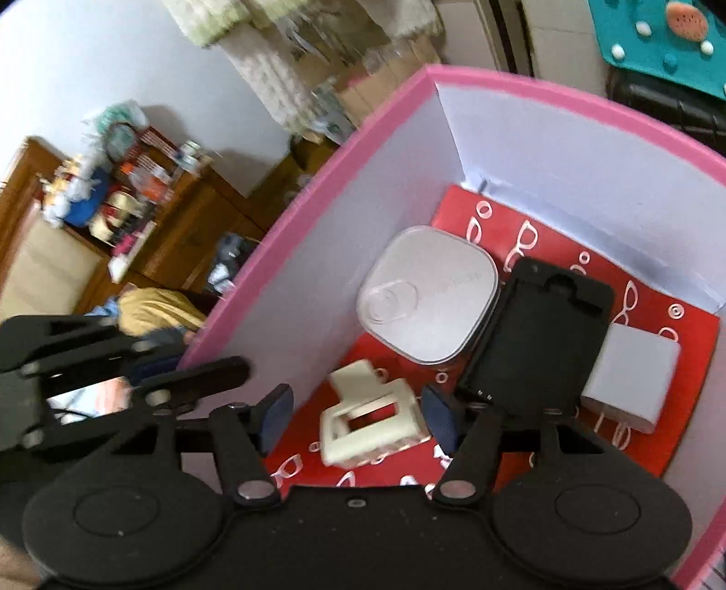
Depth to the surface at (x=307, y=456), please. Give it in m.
0.194 meters

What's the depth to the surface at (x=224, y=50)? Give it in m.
0.589 meters

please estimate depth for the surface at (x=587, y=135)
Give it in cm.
12.4 centimeters

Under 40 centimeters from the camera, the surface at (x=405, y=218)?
Yes

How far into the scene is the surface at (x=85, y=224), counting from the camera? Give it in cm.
81.9 centimeters

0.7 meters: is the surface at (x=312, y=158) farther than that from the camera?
Yes

